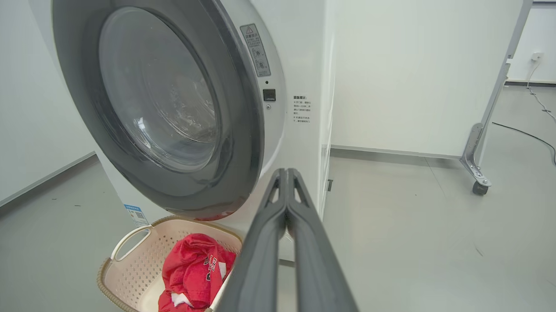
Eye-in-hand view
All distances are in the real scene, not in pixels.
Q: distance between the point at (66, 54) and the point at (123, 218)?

The 3D distance between the point at (66, 54) and the point at (123, 218) comes to 57 centimeters.

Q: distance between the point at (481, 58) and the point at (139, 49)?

The 3D distance between the point at (481, 58) and the point at (139, 49) comes to 95 centimeters.

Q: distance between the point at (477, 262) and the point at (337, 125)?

The 3D distance between the point at (477, 262) and the point at (337, 125) comes to 66 centimeters.

